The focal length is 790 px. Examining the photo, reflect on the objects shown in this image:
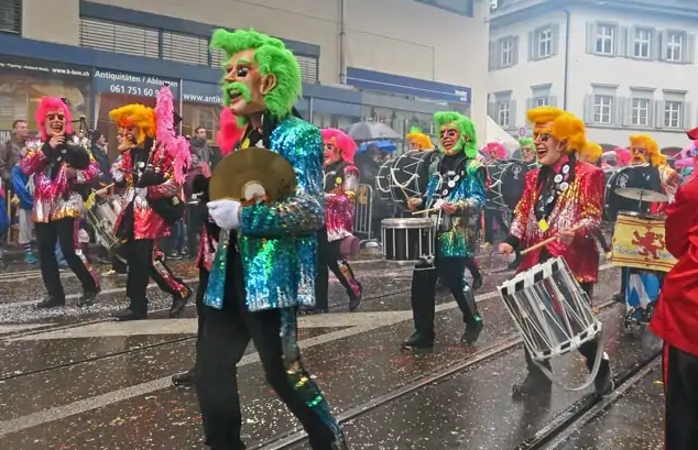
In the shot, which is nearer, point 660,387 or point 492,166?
point 660,387

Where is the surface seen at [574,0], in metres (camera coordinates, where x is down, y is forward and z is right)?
(-10.80, 37.93, 10.83)

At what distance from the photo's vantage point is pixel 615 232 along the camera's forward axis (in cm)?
679

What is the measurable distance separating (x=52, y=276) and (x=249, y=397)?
3722mm

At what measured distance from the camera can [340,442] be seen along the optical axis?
3401 mm

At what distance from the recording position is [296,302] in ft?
10.8

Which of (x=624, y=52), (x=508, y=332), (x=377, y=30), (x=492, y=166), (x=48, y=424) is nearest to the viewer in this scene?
(x=48, y=424)

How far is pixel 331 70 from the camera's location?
2116 centimetres

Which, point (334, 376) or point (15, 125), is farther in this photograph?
point (15, 125)

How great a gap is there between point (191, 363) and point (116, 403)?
1.00 metres

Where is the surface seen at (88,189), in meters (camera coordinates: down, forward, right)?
(-0.36, 7.94, -2.63)

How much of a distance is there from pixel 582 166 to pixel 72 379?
3.61 m

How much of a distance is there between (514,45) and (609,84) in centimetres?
568

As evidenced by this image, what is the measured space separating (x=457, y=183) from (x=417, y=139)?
5.95 metres

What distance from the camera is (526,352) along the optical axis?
4.98 meters

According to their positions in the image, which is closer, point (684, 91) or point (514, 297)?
point (514, 297)

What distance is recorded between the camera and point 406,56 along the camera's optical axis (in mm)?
23738

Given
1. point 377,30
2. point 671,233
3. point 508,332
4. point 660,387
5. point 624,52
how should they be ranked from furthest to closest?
1. point 624,52
2. point 377,30
3. point 508,332
4. point 660,387
5. point 671,233

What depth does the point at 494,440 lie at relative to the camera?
13.4 ft

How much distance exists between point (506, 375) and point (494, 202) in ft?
30.7

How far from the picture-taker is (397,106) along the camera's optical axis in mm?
21260

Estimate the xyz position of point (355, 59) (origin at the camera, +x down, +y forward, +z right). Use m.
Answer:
(-4.56, 21.75, 0.17)

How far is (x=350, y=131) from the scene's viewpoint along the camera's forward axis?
56.3 feet
